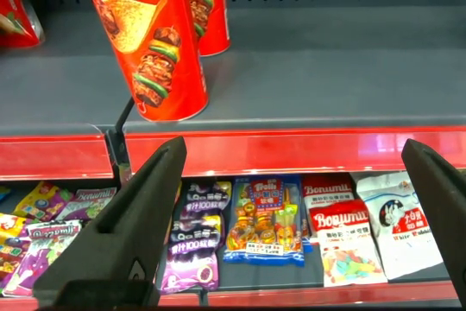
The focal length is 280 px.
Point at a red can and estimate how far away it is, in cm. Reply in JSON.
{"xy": [149, 28], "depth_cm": 20.3}
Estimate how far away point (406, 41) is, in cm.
36.7
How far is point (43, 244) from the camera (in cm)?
62.3
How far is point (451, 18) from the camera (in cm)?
42.2
